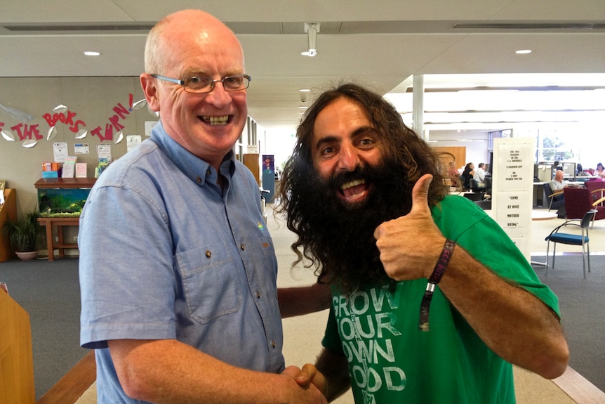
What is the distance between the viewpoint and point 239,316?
1202 mm

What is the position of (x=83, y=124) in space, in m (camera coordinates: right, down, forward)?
(-3.94, -1.39, 7.79)

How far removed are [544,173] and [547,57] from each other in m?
10.8

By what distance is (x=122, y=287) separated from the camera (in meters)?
0.97

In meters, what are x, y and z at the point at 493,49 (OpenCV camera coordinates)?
(2.38, -1.90, 5.39)

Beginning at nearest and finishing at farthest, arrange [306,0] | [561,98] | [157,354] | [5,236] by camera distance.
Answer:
[157,354]
[306,0]
[5,236]
[561,98]

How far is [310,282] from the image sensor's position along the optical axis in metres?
6.00

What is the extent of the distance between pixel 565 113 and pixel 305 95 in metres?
12.3

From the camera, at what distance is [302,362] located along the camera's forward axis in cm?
373

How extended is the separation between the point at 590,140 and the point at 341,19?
74.4ft

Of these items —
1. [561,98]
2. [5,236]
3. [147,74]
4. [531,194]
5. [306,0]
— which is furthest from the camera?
[561,98]

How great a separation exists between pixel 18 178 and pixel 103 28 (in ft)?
15.9

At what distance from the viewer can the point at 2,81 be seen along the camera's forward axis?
302 inches

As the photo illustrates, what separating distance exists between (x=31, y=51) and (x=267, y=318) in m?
5.77

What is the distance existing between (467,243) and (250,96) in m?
9.31

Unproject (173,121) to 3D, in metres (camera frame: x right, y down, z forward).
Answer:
(-0.38, -0.23, 1.26)

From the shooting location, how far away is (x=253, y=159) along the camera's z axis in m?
12.6

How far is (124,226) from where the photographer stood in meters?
1.01

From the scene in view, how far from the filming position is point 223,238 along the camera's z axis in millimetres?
1237

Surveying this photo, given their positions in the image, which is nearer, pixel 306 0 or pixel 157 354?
pixel 157 354

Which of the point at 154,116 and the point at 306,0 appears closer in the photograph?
the point at 306,0

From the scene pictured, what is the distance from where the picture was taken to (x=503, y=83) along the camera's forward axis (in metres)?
9.88

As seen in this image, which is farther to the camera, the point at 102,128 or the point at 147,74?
the point at 102,128
